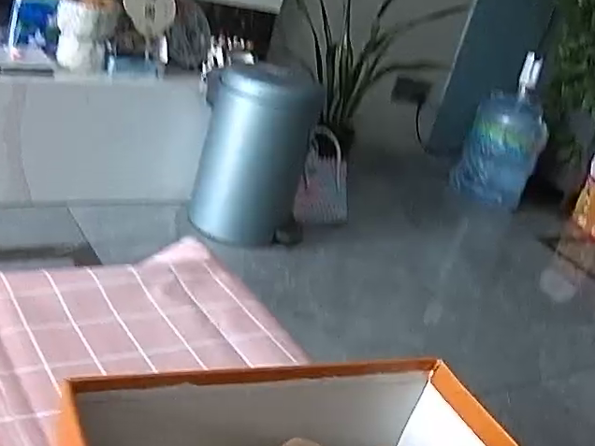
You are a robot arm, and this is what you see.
Q: Hey, can you tell me whether the orange box at (200, 433) is closer to the camera or farther from it than the grey bin at (268, 108)?
a: farther
b: closer
A: b: closer
Q: Compared with the orange box at (200, 433), is the grey bin at (268, 108) down or up in the picture?
a: up
b: down
A: a: up
Q: Is the grey bin at (268, 108) over 100 mm wide?
a: Yes
b: No
A: a: Yes
